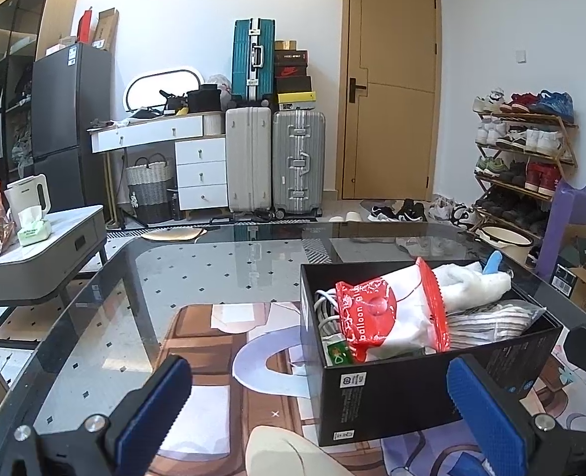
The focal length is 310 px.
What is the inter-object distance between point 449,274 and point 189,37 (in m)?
2.585

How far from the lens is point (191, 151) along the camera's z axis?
1.912m

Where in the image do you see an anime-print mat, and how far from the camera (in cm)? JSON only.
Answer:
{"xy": [233, 435], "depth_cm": 16.8}

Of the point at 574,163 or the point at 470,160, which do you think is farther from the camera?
the point at 470,160

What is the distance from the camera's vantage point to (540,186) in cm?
118.2

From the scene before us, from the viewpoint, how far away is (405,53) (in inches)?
86.33

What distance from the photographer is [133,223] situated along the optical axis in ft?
6.989

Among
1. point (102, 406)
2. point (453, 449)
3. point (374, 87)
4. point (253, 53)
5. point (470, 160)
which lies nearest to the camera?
point (453, 449)

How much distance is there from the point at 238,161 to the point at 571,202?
192.8 centimetres

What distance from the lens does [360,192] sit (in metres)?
2.625

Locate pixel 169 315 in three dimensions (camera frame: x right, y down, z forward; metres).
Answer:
(-0.136, 0.081, 0.306)

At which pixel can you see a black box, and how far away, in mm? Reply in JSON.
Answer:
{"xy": [422, 395], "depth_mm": 147}

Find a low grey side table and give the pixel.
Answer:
[39, 256]

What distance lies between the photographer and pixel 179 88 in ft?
6.686

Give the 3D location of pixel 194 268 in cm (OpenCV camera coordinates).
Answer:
(-14.2, 4.1, 42.4)

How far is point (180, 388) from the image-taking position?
91mm

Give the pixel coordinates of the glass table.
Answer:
[124, 316]

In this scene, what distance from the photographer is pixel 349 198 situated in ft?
8.639

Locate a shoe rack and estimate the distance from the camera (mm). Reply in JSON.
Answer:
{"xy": [522, 161], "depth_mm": 1432}

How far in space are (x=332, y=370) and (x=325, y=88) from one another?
2.498 metres

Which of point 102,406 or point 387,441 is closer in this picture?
point 387,441

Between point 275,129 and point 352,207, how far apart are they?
2.895ft
